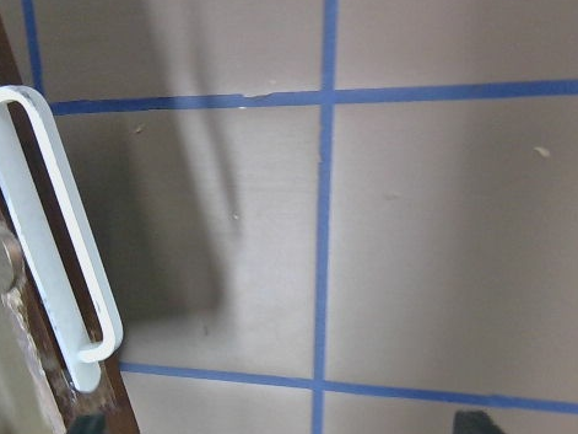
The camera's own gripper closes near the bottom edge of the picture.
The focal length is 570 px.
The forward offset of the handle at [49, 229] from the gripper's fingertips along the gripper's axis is 0.166 meters.
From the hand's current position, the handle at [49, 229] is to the left.
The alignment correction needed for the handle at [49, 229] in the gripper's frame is 0.119 meters to the left and 0.037 meters up.
